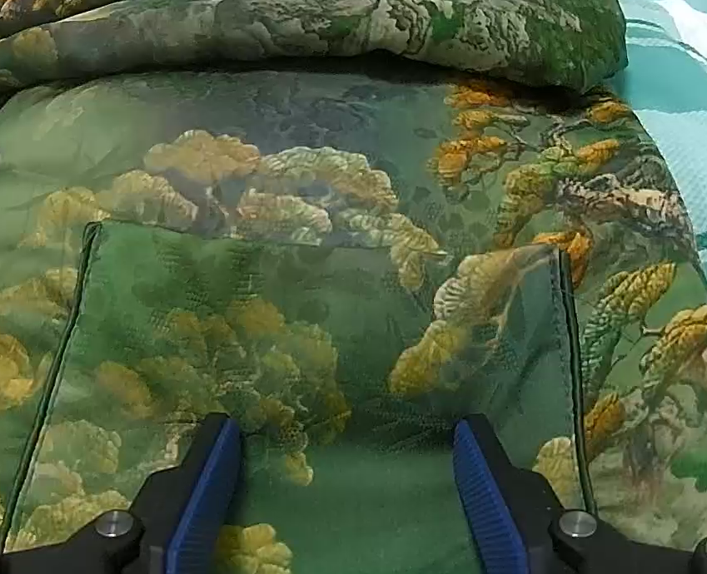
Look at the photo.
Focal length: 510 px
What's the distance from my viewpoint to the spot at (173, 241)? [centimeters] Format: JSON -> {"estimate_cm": 12.2}
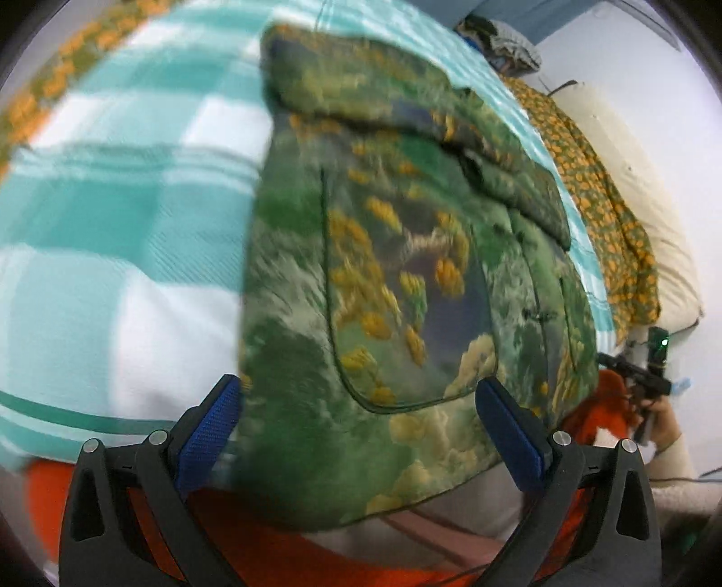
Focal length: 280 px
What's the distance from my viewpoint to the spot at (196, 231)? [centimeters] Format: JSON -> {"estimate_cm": 13.4}
